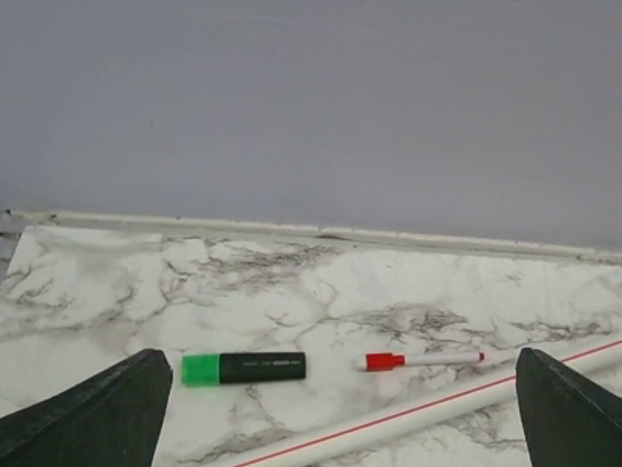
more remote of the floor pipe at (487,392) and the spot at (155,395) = The floor pipe at (487,392).
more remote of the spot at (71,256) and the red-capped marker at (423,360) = The spot at (71,256).
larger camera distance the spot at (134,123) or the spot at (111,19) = The spot at (134,123).
